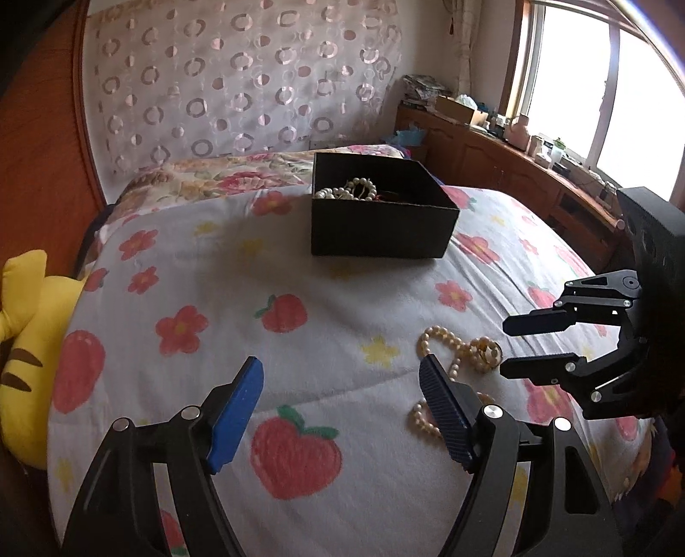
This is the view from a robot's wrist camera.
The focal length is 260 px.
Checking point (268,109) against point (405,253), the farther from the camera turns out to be point (268,109).
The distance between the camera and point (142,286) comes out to 188 millimeters.
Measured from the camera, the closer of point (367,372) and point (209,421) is point (209,421).
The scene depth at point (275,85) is 1385 millimeters.
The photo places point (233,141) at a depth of 1585 millimeters.
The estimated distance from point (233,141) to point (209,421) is 2041 millimeters.
